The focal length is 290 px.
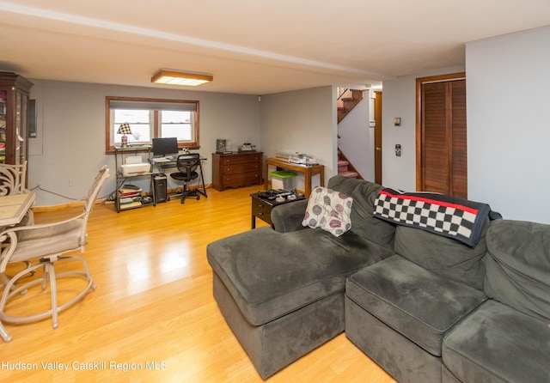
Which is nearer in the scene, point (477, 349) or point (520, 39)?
point (477, 349)

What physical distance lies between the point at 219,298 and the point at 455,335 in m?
1.56

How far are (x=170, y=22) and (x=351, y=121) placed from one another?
5018 millimetres

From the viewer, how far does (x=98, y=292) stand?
2.58 m

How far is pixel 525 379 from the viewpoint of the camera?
113cm

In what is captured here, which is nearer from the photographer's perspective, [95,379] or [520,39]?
[95,379]

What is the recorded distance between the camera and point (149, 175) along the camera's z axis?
19.4 ft

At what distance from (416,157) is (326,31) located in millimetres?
2629

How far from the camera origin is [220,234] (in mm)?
4004

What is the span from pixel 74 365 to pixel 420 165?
14.5ft

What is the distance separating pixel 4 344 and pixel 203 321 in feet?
4.29

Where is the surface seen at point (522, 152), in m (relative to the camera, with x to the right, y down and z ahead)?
(2.11, -0.33, 2.48)

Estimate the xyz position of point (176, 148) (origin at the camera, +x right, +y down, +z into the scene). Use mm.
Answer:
(-2020, -891, 5988)

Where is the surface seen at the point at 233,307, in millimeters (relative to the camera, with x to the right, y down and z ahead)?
(-284, 794, 1988)

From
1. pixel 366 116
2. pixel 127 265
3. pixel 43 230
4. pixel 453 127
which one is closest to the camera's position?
pixel 43 230

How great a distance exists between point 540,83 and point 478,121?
0.49m

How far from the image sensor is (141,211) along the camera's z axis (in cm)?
510

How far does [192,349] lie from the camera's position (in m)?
1.93

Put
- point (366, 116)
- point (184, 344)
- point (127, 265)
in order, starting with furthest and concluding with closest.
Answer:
point (366, 116)
point (127, 265)
point (184, 344)

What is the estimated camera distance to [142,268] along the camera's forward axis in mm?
3043

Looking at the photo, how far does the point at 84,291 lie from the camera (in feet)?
8.18

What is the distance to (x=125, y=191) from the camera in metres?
5.20

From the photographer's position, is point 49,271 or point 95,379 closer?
point 95,379
